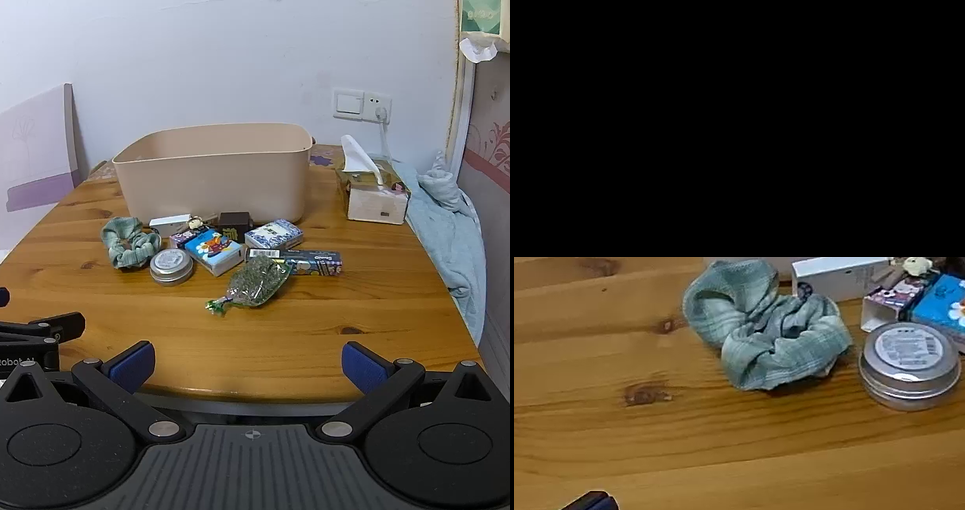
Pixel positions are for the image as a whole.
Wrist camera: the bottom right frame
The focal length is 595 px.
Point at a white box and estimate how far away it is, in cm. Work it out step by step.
Position in the image: (839, 272)
Opposite edges: (806, 284), (887, 267)
Span in the image = √((887 − 806)² + (284 − 267)²) = 83 px
Physical span ≈ 5.2 cm
Depth = focal length × physical span / span in the image = 595 × 5.2 / 83 = 37.3 cm
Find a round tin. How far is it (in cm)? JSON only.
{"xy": [910, 365], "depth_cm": 29.5}
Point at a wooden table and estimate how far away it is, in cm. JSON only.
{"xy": [576, 424], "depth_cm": 29.9}
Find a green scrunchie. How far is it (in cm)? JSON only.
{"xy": [767, 333], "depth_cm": 33.0}
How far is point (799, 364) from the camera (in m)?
0.297
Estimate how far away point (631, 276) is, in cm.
41.7
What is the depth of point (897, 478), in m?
0.265
